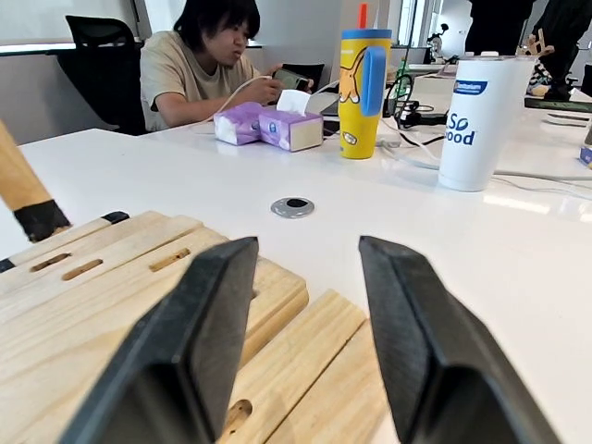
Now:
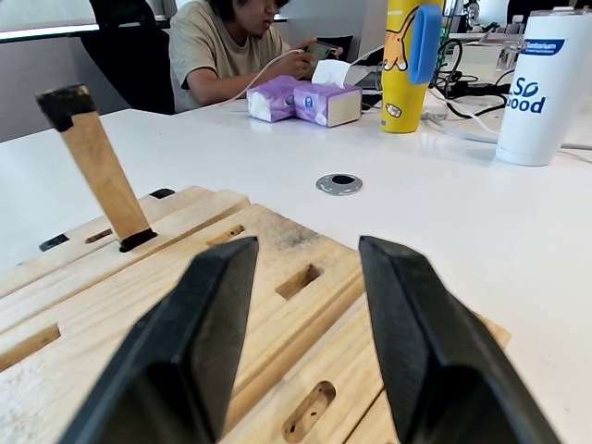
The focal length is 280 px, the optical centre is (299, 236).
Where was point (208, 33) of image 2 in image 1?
[177, 62]
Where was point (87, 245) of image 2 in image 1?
[31, 274]
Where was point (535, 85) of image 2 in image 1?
[465, 120]
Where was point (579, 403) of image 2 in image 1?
hidden
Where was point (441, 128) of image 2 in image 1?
[394, 155]
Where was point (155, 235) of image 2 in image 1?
[101, 262]
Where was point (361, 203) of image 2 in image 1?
[311, 225]
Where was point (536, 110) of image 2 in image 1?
[467, 142]
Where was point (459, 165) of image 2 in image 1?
[404, 190]
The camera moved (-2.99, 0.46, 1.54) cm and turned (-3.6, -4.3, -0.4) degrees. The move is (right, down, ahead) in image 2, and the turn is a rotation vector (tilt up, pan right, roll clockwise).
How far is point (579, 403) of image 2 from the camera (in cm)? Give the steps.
In image 1: hidden, so can't triangulate
Estimated depth ≈ 13.6 cm
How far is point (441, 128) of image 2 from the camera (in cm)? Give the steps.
In image 1: (394, 155)
Lens distortion: small
With the camera's turn undone = (394, 155) rotated by (3.6, 4.3, 0.4) degrees = (421, 134)
Shift in x = 421 − 441 = -20 px
Pixels from centre = 421 − 299 = 122 px
Depth = (focal length × move right − pixels from centre × move ahead) / shift = (280 × (-2.99) − 122 × 1.54) / (-20) = (-837.2 − 187.88) / (-20) = -1025.08 / (-20) = 51.3 cm
